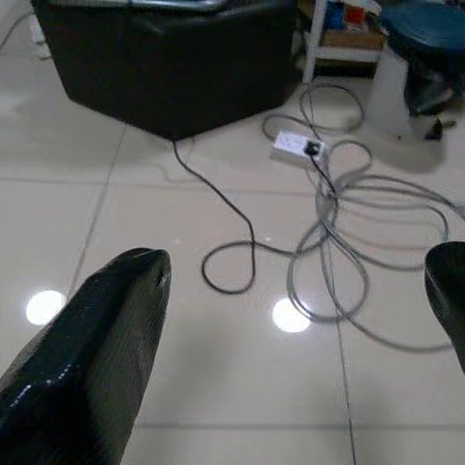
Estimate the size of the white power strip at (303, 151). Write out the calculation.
Physical size: about 14.0 cm
Opposite edges: (274, 142), (323, 157)
Size in the image = sqrt((323 - 274)^2 + (157 - 142)^2) = 51 px
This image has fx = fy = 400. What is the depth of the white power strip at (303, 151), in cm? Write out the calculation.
Depth = focal length * physical size / size in the image = 400 * 14.0 / 51 = 109.8 cm
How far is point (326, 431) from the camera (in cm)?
70.2
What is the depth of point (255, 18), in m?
0.968
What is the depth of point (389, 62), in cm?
104.7
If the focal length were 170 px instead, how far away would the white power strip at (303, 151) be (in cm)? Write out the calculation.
Depth = focal length * physical size / size in the image = 170 * 14.0 / 51 = 46.7 cm
